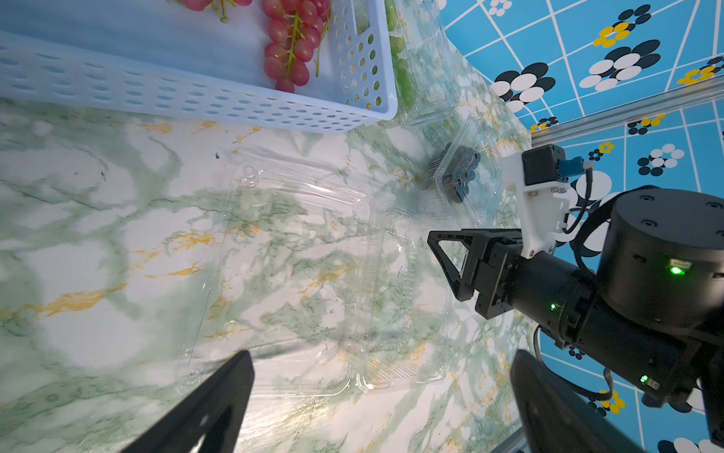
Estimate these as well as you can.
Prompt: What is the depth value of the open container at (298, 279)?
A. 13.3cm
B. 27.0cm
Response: B. 27.0cm

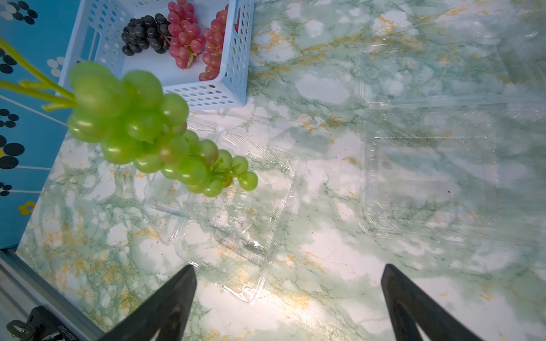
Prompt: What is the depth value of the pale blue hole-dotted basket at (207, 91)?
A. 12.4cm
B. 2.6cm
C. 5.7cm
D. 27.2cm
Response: D. 27.2cm

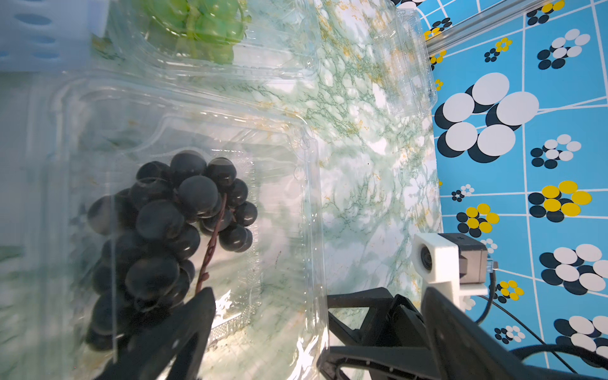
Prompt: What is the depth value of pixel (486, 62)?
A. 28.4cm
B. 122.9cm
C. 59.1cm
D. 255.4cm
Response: C. 59.1cm

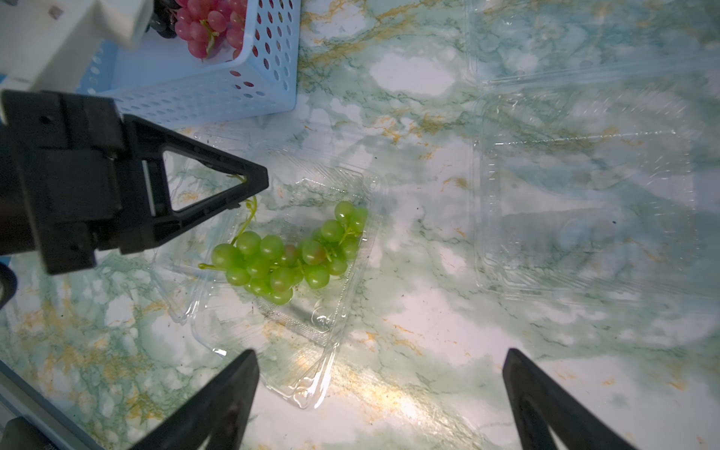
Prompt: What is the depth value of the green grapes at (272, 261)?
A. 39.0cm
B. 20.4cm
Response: B. 20.4cm

